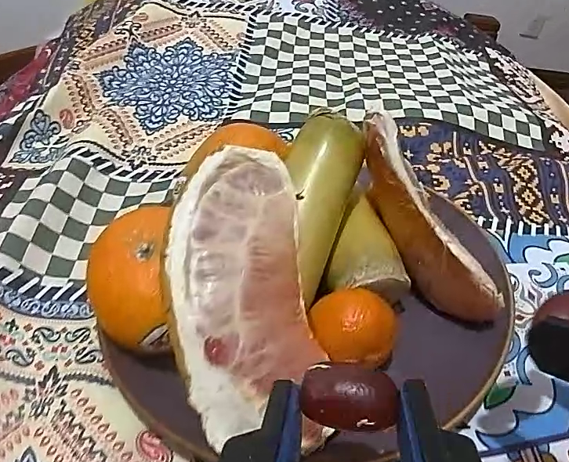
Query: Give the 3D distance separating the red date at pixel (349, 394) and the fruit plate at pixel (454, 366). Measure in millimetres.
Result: About 93 millimetres.
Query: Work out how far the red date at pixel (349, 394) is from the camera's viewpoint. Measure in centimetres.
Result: About 11.2 centimetres.
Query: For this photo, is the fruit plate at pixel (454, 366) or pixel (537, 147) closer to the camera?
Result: The fruit plate at pixel (454, 366).
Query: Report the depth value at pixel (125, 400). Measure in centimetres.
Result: About 18.6 centimetres.
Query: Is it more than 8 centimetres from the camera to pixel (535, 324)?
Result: Yes.
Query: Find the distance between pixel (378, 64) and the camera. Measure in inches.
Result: About 17.3 inches.
